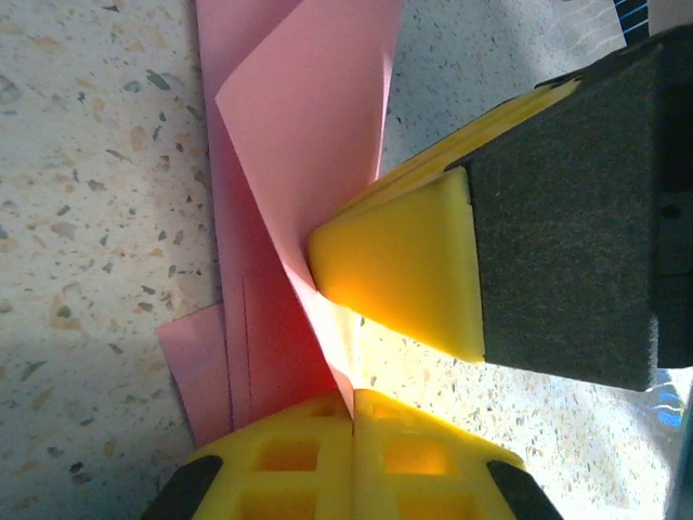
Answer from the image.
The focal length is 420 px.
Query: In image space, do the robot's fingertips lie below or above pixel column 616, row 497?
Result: above
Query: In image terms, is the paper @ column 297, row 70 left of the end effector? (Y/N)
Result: Y
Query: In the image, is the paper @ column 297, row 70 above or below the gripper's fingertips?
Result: above
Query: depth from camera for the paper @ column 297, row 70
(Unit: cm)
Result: 11.1 cm
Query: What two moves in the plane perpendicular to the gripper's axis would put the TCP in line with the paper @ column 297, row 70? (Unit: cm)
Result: 1.5 cm to the left and 6.7 cm up
